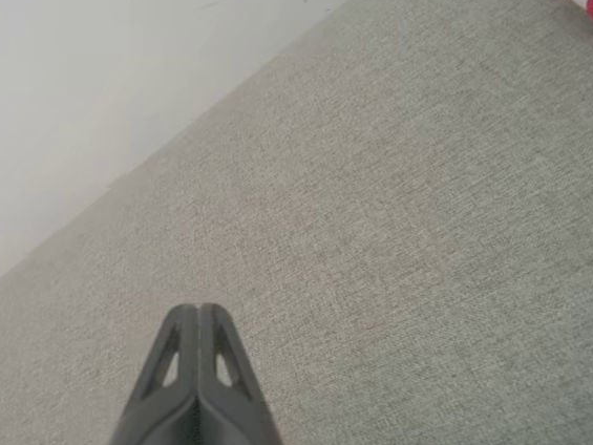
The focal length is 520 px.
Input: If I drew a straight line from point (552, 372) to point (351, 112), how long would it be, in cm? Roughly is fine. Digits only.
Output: 16
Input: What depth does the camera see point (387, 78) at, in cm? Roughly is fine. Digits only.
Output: 27
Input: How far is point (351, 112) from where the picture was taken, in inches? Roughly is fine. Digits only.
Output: 11
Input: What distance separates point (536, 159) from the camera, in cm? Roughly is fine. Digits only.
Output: 20
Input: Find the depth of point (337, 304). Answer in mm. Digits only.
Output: 204
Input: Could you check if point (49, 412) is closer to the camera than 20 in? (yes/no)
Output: Yes.
